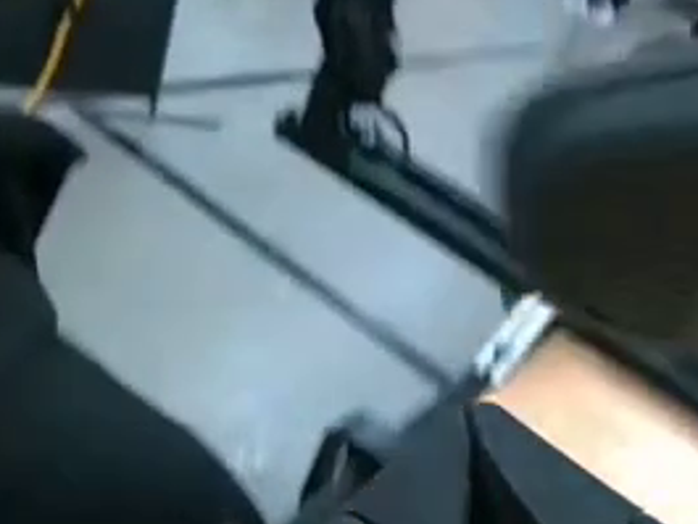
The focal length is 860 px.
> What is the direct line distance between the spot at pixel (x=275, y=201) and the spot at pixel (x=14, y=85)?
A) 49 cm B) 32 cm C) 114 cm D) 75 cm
D
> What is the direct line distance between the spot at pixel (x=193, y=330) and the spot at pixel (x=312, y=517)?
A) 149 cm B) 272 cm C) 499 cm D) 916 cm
A
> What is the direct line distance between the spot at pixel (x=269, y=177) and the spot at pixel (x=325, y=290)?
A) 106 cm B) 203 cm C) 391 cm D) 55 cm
D
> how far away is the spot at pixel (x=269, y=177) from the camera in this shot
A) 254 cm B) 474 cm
A
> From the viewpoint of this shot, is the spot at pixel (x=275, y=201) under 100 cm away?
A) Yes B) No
B
